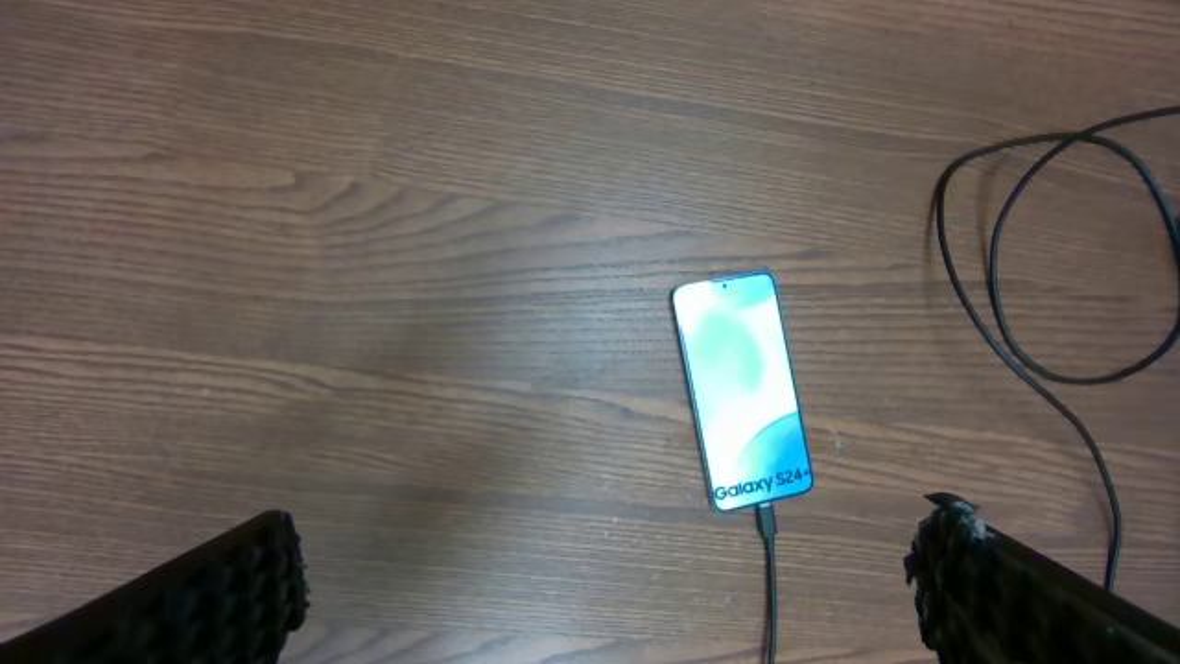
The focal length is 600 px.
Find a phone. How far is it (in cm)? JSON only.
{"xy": [742, 386], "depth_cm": 41.4}
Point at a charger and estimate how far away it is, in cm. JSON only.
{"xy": [767, 565], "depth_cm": 41.9}
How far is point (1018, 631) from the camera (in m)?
0.075
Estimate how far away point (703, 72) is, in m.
0.430
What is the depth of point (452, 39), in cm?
40.4
